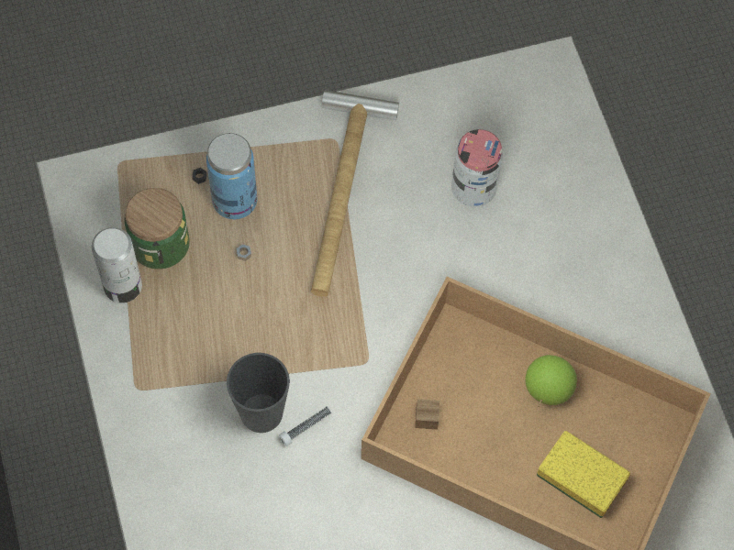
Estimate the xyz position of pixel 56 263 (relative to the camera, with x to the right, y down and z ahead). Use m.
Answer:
(-0.626, -0.023, 3.325)

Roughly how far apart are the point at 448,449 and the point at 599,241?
382 millimetres

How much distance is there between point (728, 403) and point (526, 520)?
1241 mm

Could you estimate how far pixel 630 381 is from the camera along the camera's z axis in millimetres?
2220

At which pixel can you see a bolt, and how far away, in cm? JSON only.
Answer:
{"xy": [304, 426], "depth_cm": 218.8}

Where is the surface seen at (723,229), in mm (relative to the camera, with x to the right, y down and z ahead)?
(731, -93, 3383)

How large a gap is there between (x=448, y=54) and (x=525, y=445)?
5.034ft

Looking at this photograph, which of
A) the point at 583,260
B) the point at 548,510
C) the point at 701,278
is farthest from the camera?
the point at 701,278

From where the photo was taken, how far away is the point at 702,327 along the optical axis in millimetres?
3287

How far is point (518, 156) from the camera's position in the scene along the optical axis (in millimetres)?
2385

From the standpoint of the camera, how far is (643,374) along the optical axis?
2182 mm

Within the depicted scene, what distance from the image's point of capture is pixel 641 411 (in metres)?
2.216

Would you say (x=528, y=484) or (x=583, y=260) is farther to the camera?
(x=583, y=260)

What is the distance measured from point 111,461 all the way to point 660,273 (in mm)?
799

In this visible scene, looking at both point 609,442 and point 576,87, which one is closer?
point 609,442

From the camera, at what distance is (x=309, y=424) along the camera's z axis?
7.186 feet

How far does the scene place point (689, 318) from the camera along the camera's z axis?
3.295m

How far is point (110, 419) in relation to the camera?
86.67 inches
